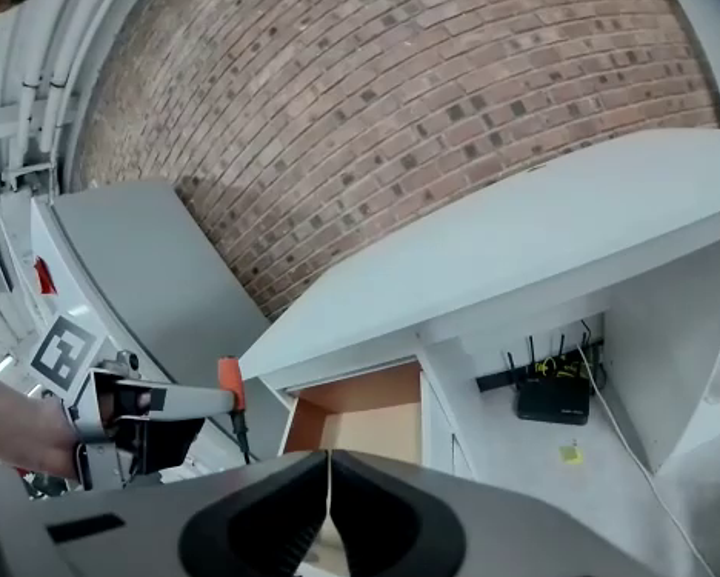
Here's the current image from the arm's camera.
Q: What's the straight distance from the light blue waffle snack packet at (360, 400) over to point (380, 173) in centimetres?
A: This photo doesn't show any light blue waffle snack packet.
